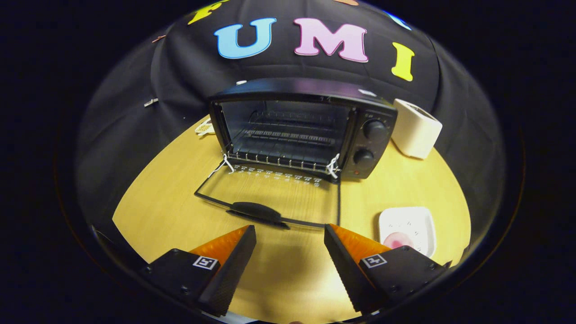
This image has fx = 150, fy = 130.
What's the camera's distance to pixel (x=310, y=218)? A rough figure will do.
24 cm.
what is distance of pixel (x=249, y=129) to the camera
A rough figure will do.
37 cm.
Now determine: pixel (x=358, y=264) or pixel (x=258, y=272), which is farther from the camera?
Pixel (x=258, y=272).
Tell me the distance from the camera to pixel (x=408, y=123). A rough figure will do.
34 cm.
Nearer to camera: pixel (x=376, y=266), or pixel (x=380, y=127)?
Pixel (x=376, y=266).
